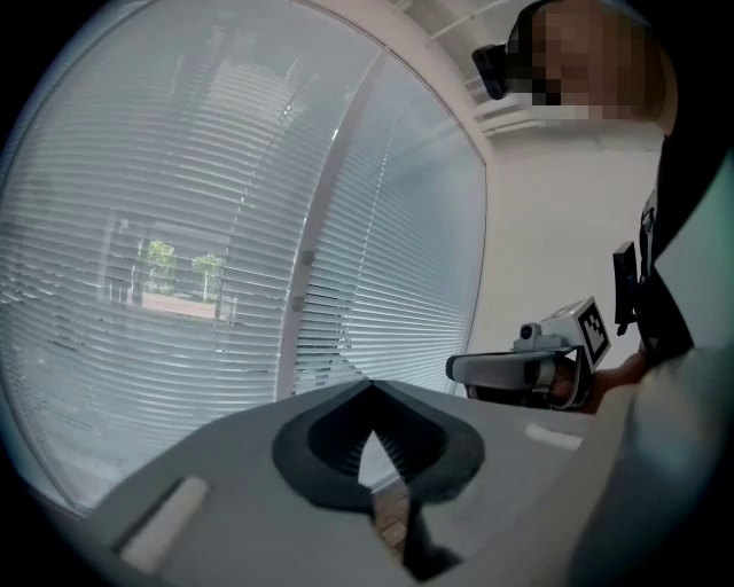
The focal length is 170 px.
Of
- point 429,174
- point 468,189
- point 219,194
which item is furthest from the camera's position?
point 468,189

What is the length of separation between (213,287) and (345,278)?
1.029 ft

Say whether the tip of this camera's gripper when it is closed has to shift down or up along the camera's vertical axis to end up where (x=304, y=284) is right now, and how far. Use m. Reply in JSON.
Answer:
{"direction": "up", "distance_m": 0.070}

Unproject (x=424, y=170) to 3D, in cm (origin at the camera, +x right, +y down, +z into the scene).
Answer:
(23.4, -51.9, 63.1)

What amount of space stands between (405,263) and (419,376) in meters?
0.536

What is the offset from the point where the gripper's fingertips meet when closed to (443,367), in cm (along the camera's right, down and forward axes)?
(41.1, 37.9, 79.0)

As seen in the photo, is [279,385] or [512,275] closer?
[279,385]

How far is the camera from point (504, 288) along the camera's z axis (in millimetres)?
1050

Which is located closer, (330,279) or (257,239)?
(257,239)

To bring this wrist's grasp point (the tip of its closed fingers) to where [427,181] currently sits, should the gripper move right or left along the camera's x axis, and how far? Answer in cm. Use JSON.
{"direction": "right", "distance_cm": 23.5}

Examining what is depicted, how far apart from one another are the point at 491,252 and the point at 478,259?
0.187m

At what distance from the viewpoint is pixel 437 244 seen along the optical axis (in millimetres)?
722

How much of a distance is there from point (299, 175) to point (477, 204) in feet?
3.774

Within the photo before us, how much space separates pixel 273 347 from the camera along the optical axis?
0.360 meters

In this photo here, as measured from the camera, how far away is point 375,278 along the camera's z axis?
53.1 cm

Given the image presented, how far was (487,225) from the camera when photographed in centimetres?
109.6

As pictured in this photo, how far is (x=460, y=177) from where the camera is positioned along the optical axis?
827 millimetres

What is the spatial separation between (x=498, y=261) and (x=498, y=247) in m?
0.120

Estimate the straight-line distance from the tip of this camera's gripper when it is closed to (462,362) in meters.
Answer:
0.072

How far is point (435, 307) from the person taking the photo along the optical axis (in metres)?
0.761

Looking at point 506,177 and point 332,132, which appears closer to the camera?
point 332,132

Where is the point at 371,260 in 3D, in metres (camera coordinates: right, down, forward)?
(0.003, -0.093, 0.514)

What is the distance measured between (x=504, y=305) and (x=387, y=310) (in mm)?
988

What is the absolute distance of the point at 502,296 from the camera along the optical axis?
3.427 feet

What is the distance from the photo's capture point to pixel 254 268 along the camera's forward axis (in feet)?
1.070

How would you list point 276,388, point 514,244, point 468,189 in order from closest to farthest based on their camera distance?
point 276,388 < point 468,189 < point 514,244

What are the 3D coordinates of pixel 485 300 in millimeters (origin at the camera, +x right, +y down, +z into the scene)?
(811, 64, 1083)
